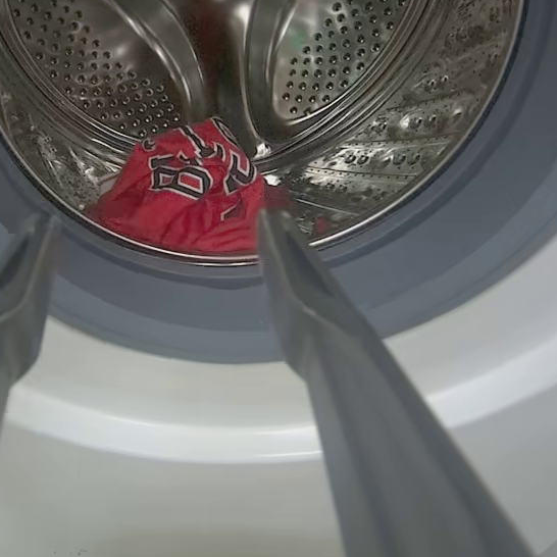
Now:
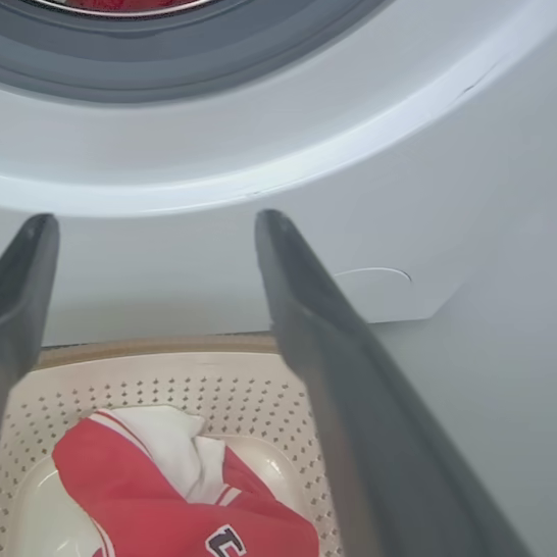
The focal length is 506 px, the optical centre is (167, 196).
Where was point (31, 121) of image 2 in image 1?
[139, 372]
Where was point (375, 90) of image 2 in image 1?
[477, 355]
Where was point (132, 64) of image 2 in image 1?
[237, 328]
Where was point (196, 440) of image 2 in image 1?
out of view
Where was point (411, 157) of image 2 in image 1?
[519, 421]
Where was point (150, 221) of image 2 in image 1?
[246, 467]
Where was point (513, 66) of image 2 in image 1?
out of view
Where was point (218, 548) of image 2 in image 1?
out of view
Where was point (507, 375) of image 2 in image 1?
out of view
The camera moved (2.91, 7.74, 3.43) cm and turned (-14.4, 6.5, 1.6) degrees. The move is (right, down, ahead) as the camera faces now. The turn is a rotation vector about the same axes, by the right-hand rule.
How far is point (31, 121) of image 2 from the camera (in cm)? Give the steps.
In image 1: (139, 372)
Lens distortion: small
Without the rotation = (139, 372) rotated by (14.4, -6.5, -1.6) degrees = (87, 241)
Disparity in y = 241 - 121 = 120 px
Pixels from centre = 241 - 196 = 45 px
Depth = (focal length × move down - pixels from centre × move ahead) / disparity = (506 × 7.74 - 45 × 3.43) / 120 = (3916.44 - 154.35) / 120 = 3762.09 / 120 = 31.4 cm
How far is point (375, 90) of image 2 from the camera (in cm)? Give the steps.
In image 1: (477, 355)
Lens distortion: small
Without the rotation = (477, 355) rotated by (14.4, -6.5, -1.6) degrees = (394, 211)
Disparity in y = 211 - 90 = 121 px
Pixels from centre = 211 - 196 = 15 px
Depth = (focal length × move down - pixels from centre × move ahead) / disparity = (506 × 7.74 - 15 × 3.43) / 121 = (3916.44 - 51.45) / 121 = 3864.99 / 121 = 31.9 cm
